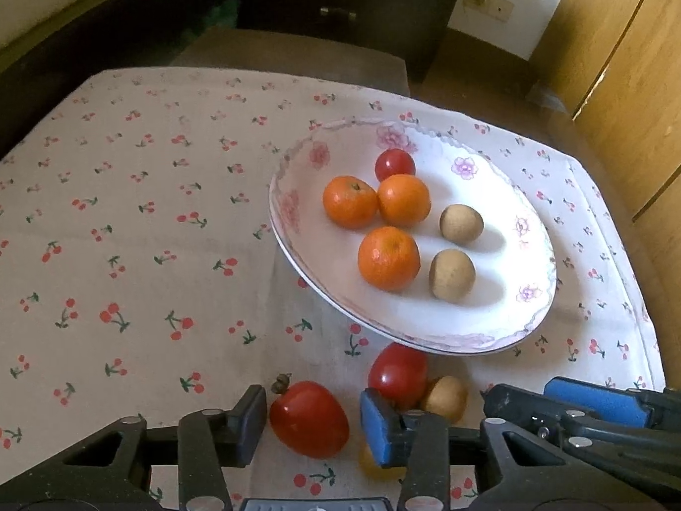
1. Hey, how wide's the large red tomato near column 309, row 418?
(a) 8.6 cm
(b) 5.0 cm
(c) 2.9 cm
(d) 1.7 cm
(c) 2.9 cm
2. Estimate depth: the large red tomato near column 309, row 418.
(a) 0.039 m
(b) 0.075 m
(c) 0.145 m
(c) 0.145 m
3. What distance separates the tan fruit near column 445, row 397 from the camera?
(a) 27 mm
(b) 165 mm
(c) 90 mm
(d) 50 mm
(b) 165 mm
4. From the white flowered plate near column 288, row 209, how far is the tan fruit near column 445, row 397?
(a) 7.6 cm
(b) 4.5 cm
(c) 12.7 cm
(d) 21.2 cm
(c) 12.7 cm
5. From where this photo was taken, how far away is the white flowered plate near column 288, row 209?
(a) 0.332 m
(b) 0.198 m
(b) 0.198 m
